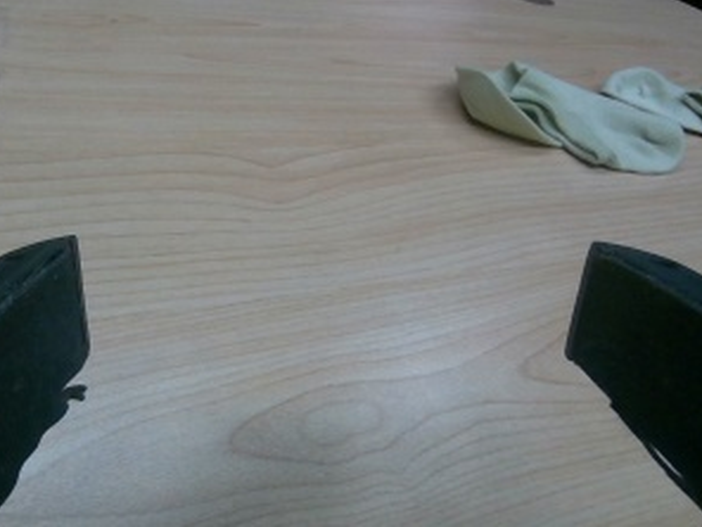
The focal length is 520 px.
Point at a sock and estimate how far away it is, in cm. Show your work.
Location: (532, 105)
Endpoints: (458, 77), (681, 158)
Size in pixels = sqrt((681 - 458)**2 + (158 - 77)**2) = 237 px
True size ~ 13.2 cm
Distance from the camera = focal length * true size / size in pixels = 520 * 13.2 / 237 = 29.0 cm
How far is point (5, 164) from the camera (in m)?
0.20
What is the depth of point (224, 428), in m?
0.14
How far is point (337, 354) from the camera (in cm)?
16.1
